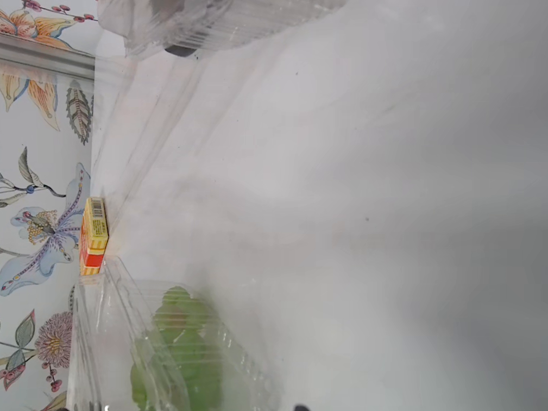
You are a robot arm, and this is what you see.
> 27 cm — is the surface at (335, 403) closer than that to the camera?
yes
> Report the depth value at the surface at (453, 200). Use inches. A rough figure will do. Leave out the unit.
4
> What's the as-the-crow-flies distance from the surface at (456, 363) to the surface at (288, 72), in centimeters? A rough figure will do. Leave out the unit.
12
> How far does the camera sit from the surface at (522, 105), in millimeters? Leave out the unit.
100
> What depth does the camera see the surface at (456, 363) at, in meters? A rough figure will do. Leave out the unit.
0.11
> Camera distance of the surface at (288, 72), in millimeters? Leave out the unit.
171
